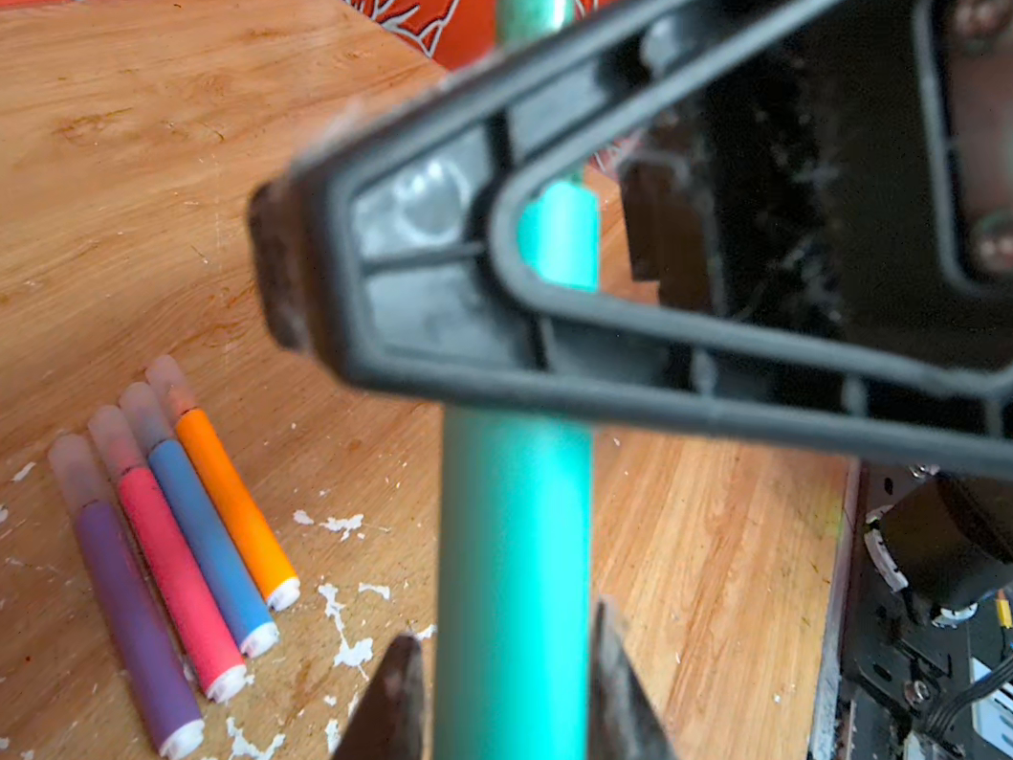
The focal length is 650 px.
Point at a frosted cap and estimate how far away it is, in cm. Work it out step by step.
Pixel: (116, 444)
Opposite edges: (98, 409), (129, 471)
Span in the image = √((129 - 98)² + (471 - 409)²) = 69 px
True span ≈ 3.3 cm
Distance from the camera = focal length · true span / span in the image = 650 · 3.3 / 69 = 31.1 cm
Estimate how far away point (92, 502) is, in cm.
27.0
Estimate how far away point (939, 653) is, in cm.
36.6
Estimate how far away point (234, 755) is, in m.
0.237
